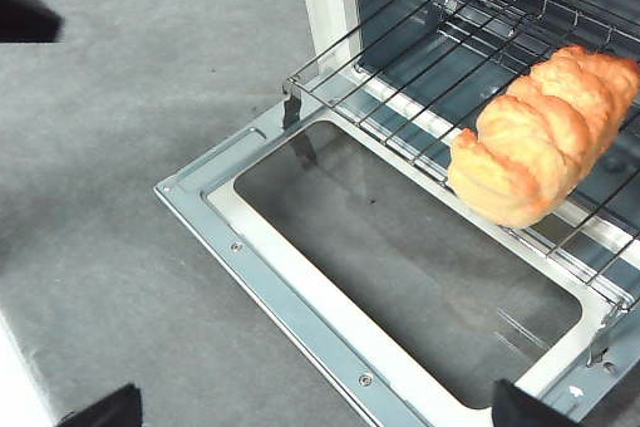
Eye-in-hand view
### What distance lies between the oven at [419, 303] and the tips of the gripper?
Around 24.4 centimeters

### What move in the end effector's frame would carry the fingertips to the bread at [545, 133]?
10.5 centimeters right; 3.3 centimeters up; 16.2 centimeters forward

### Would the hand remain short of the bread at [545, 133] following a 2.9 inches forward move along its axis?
Yes

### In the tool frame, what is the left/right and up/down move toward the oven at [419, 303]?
6.5 centimeters right; 8.1 centimeters down

